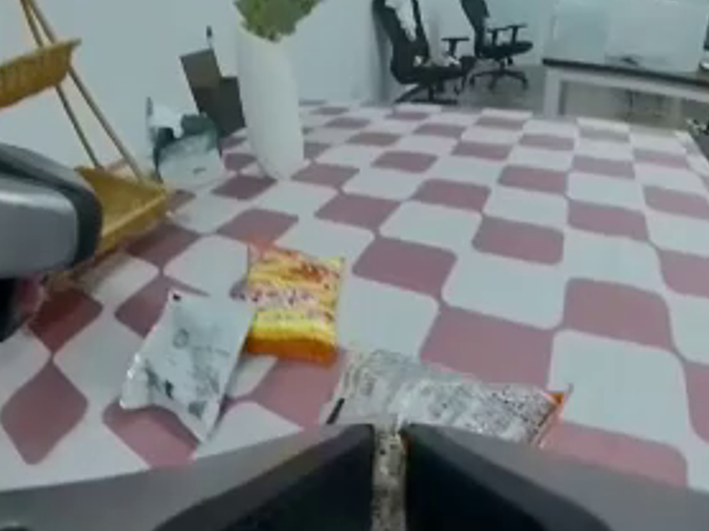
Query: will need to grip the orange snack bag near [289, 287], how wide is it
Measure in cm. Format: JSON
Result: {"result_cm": 6.3}
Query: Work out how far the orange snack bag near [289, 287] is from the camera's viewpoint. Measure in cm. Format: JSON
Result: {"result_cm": 28.0}
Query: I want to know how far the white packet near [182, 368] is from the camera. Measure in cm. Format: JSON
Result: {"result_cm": 22.9}
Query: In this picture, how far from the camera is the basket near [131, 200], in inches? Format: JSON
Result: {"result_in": 16.3}
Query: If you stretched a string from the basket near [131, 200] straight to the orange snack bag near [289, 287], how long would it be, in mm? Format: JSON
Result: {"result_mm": 289}
